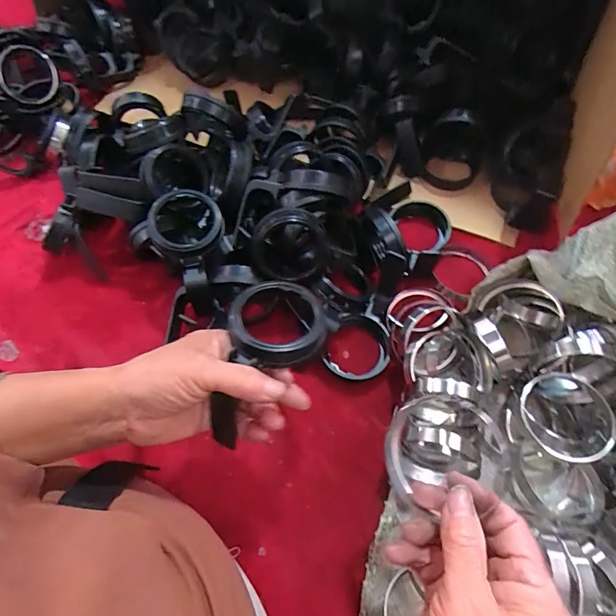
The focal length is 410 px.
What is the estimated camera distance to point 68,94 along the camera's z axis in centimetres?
62.6

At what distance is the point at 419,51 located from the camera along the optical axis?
0.49 m

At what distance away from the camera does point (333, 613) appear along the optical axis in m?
0.32

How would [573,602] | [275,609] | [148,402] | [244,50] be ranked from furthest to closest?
[244,50] > [275,609] > [573,602] > [148,402]

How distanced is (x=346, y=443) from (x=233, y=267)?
0.20 metres

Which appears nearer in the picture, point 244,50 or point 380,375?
point 380,375

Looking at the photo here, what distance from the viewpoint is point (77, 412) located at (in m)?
0.25

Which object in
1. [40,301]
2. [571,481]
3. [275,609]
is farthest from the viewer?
[40,301]

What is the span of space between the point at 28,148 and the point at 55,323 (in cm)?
28.9

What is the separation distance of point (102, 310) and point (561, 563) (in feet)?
1.62

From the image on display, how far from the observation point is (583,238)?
0.41 metres

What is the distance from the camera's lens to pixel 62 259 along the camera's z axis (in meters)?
0.49

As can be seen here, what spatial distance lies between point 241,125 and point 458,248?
0.935 ft

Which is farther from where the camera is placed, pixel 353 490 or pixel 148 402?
pixel 353 490

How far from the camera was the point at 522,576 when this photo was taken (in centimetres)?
19.9

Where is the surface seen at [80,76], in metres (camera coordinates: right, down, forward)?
(-0.369, -0.376, 0.661)

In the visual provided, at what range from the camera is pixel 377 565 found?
0.34 meters

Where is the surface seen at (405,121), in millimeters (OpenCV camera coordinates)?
(118, -228, 497)

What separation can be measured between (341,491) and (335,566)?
0.188ft

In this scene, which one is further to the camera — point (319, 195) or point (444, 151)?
point (444, 151)

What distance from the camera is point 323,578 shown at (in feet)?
1.10

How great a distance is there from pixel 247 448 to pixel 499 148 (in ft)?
1.44

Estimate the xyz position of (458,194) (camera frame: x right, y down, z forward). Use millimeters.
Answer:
(189, -143, 511)
